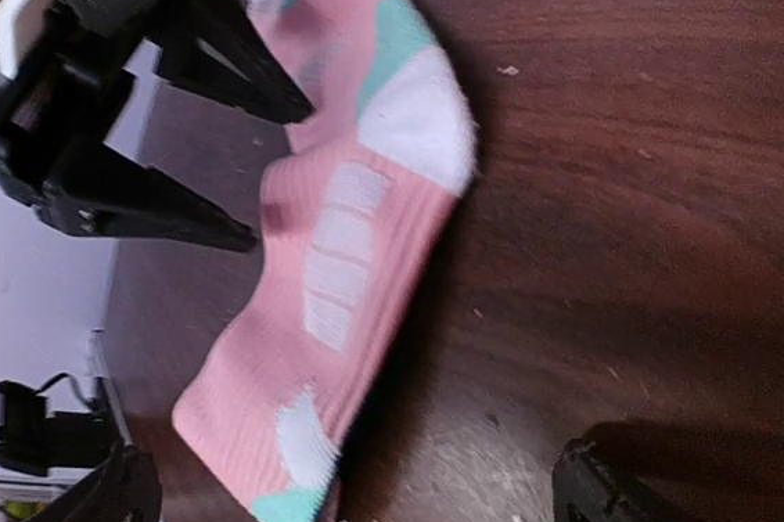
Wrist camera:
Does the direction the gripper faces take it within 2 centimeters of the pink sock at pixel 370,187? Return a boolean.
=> False
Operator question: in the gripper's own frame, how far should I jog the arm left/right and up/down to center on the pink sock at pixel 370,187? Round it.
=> Right: 0.01 meters; up: 0.04 meters
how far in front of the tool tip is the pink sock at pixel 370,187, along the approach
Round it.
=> 0.07 meters
